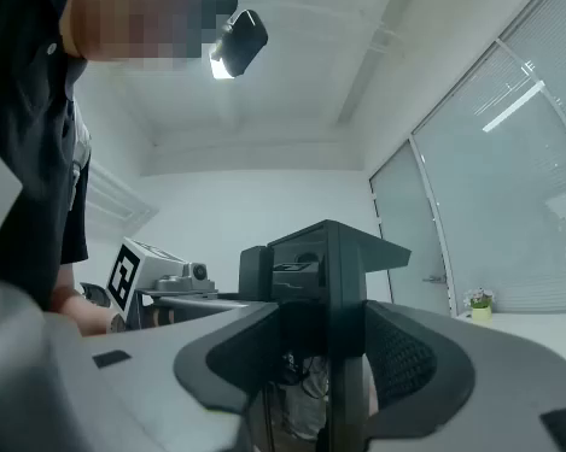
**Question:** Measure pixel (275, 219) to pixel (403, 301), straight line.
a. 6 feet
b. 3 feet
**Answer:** a.

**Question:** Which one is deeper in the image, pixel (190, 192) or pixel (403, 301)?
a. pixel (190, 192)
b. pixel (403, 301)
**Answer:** a.

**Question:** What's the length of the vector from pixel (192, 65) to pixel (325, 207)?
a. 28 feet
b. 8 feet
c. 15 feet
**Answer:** b.

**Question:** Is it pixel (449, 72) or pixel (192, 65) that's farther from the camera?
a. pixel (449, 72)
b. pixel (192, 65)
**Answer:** b.

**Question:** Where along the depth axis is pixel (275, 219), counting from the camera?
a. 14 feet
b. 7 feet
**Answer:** b.

